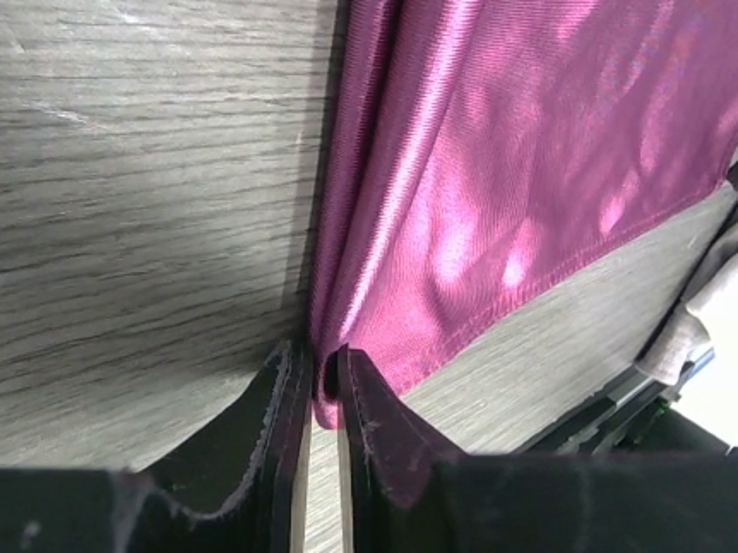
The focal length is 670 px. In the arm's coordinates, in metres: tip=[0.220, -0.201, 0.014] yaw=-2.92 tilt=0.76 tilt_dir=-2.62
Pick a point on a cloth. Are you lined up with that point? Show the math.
Cloth: pixel (569, 29)
Spot straight below the gripper: (300, 340)
Offset right in the picture: about 0.086 m
Offset up in the picture: about 0.052 m
Picture right, in the arm's axes = (cos(yaw), sin(yaw)) = (cos(-2.92), sin(-2.92)) = (-0.976, -0.220)
Picture up, in the arm's axes = (-sin(yaw), cos(yaw)) = (0.220, -0.976)
Move = offset right * picture right + offset up * picture up = 0.086 * (-0.976, -0.220) + 0.052 * (0.220, -0.976) = (-0.072, -0.070) m
Goal = tip + move = (0.220, -0.201) + (-0.072, -0.070) = (0.148, -0.271) m
Length of the move = sqrt((-0.072)^2 + (-0.070)^2) = 0.100 m
Lined up (within 0.02 m)? 0.100 >= 0.02, so no
